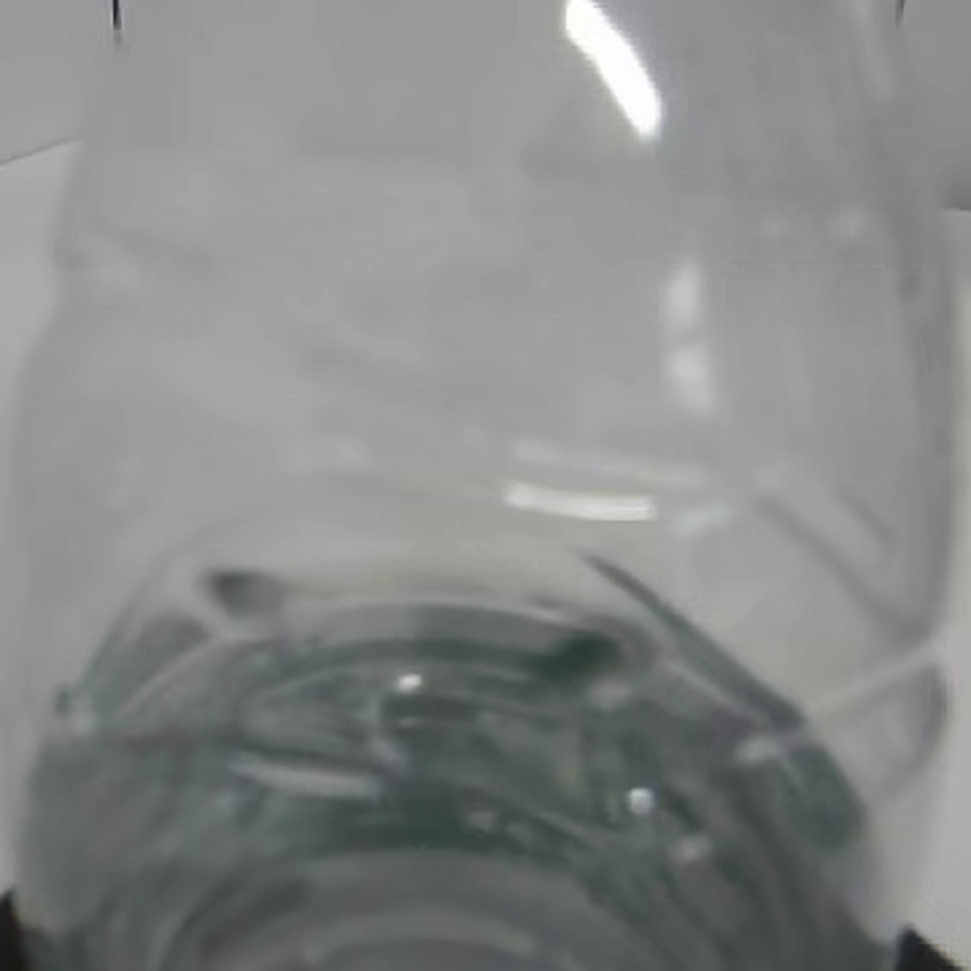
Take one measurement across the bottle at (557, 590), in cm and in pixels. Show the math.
True size ≈ 20.0 cm
Edges: (4, 590), (942, 590)
Size in the image = 942 - 4 = 938 px
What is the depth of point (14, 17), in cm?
61.4
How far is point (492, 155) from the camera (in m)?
0.46
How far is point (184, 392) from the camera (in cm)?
34.9
